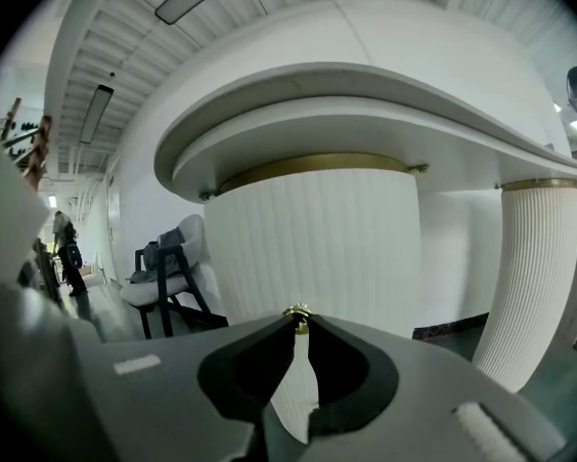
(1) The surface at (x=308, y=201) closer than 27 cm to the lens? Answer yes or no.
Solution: Yes.
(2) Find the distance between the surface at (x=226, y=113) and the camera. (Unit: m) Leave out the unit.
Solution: 0.089
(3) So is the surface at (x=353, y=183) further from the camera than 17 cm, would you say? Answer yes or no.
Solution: No.
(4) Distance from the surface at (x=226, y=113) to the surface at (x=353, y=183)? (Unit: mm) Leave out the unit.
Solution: 105
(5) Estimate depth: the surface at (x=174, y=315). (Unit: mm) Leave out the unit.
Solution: 1074
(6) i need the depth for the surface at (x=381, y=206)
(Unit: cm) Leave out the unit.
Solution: 11.2
